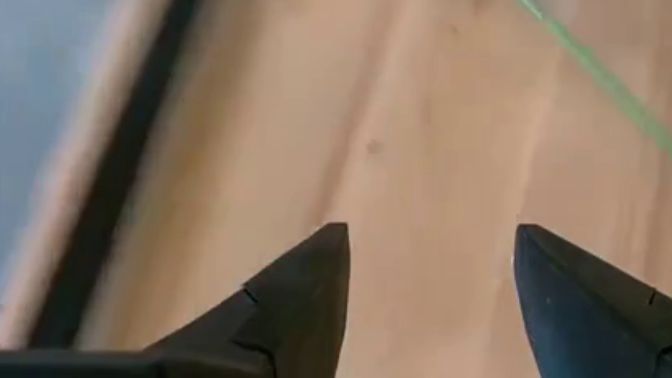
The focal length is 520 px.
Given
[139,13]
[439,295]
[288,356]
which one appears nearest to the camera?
[288,356]

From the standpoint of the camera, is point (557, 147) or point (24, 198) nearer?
point (557, 147)

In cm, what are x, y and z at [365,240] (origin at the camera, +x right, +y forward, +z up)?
(1.5, 25.6, -2.5)

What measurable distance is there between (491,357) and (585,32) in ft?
0.565

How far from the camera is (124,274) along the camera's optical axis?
10.47 inches

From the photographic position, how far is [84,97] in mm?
275

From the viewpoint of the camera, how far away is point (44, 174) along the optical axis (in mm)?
277

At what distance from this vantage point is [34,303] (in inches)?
10.10

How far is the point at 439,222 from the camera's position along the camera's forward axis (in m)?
0.253

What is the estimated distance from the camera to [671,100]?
0.248 metres

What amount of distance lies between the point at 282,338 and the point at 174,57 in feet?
0.790

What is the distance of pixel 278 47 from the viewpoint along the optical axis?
0.274m

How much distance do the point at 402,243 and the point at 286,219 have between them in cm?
5.8

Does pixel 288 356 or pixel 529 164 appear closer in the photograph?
pixel 288 356

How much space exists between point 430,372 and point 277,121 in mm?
143

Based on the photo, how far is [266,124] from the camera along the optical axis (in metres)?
0.269

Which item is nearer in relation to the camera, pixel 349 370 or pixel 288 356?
pixel 288 356

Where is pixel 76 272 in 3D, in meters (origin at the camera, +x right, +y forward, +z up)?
(-0.121, 0.261, -0.039)

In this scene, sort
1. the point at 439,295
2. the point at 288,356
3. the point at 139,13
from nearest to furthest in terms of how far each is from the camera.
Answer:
1. the point at 288,356
2. the point at 439,295
3. the point at 139,13

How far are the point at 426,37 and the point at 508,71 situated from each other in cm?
4.6

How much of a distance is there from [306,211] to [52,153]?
0.440ft

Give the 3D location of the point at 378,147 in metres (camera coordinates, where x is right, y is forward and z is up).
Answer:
(0.022, 0.261, 0.021)

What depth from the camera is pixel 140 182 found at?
271 mm
